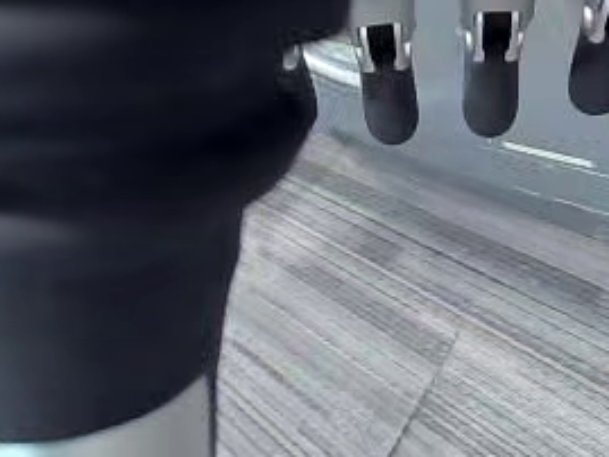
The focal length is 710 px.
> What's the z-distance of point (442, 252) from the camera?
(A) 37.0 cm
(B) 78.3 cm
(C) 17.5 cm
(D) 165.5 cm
(B)
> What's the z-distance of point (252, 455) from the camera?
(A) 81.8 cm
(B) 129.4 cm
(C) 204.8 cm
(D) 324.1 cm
(A)
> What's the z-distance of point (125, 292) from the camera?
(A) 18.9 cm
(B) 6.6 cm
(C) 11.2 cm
(B)
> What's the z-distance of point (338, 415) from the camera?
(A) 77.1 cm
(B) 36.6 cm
(A)
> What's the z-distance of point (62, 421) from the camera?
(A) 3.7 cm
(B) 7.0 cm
(B)
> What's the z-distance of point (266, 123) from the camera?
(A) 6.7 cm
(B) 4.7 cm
(A)
